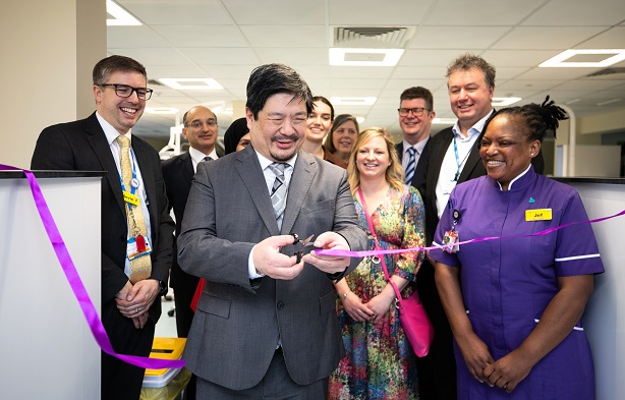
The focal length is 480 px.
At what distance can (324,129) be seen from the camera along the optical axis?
3.19 metres

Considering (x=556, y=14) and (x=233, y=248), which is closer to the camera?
(x=233, y=248)

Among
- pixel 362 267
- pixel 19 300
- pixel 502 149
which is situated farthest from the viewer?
pixel 362 267

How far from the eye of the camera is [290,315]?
1555mm

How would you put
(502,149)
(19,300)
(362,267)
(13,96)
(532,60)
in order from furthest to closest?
1. (532,60)
2. (13,96)
3. (362,267)
4. (502,149)
5. (19,300)

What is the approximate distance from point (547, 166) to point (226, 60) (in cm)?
1633

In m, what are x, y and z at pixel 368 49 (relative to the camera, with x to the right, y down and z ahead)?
(0.72, -1.92, 6.18)

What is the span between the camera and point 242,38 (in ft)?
18.7

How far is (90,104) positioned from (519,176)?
2.90 meters

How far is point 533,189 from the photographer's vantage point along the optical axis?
185 centimetres

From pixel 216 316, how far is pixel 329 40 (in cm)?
479

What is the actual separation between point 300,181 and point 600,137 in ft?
49.8

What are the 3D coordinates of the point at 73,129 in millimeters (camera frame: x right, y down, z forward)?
(-933, -274, 1900)

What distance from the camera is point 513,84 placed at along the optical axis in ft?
27.6

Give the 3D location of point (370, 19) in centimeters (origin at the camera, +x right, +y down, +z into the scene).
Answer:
(59, -185, 498)

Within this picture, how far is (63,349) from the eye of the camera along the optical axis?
146 cm

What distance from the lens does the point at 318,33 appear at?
17.9 feet

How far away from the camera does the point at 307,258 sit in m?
1.40

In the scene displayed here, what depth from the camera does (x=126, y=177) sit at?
1.97 metres

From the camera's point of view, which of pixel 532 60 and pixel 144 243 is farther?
pixel 532 60

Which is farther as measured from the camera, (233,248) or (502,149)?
(502,149)

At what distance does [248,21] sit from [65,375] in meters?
4.36

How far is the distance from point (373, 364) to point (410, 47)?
4.62m
